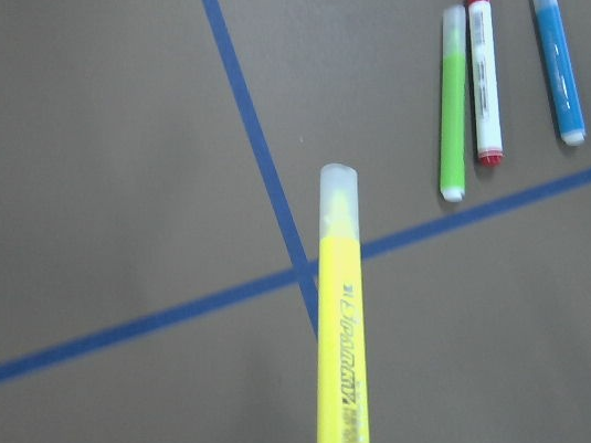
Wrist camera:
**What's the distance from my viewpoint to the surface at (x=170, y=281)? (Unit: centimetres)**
30.6 centimetres

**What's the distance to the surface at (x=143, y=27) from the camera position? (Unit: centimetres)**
33.3 centimetres

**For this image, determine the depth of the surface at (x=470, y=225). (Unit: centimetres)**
33.7 centimetres

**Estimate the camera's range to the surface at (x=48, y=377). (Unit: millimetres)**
288 millimetres

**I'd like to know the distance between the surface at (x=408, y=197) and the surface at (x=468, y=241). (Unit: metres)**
0.049 metres

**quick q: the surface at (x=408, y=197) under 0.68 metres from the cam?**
yep

